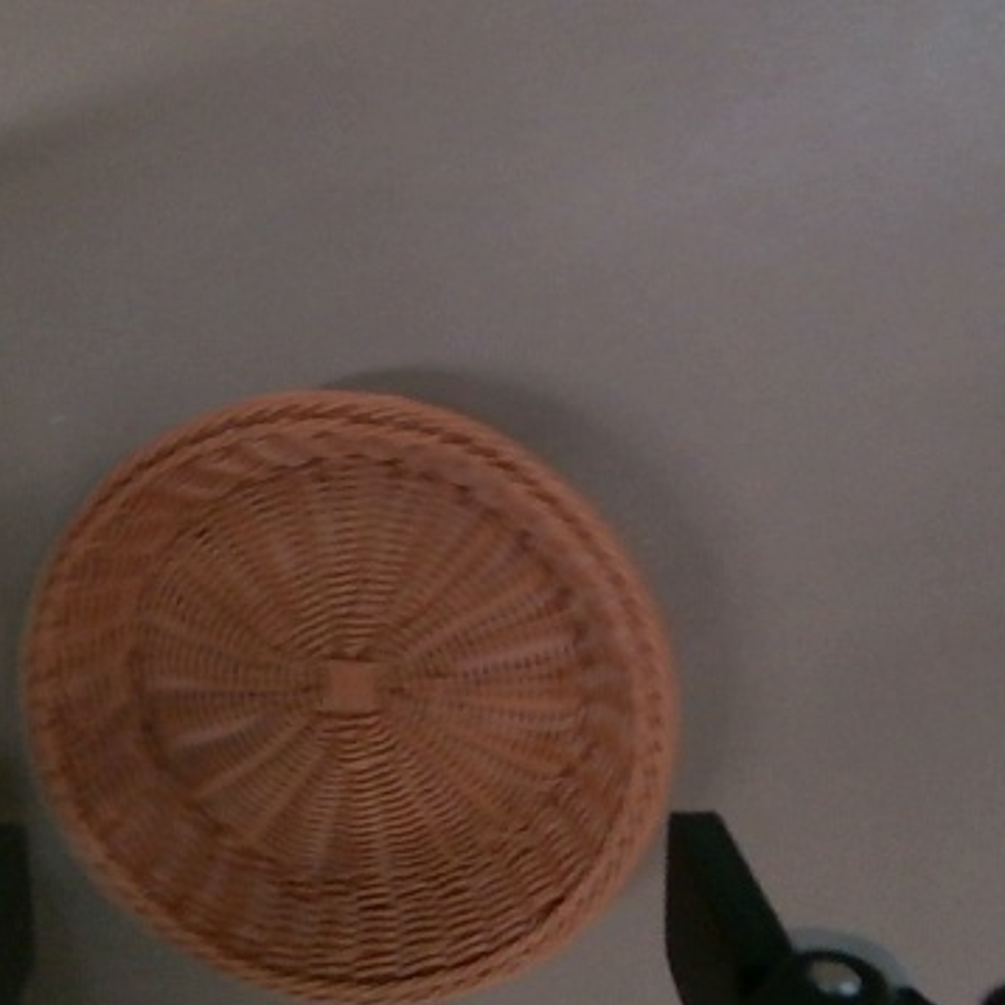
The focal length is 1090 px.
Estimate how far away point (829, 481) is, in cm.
50.3
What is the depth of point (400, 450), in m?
0.472
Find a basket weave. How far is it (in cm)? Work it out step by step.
Position in the image: (352, 703)
Edge pixels: (26, 699), (675, 699)
Span in the image = 675 - 26 = 649 px
Actual span: about 28.9 cm
Depth = focal length * actual span / span in the image = 1090 * 28.9 / 649 = 48.5 cm
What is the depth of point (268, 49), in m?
0.479
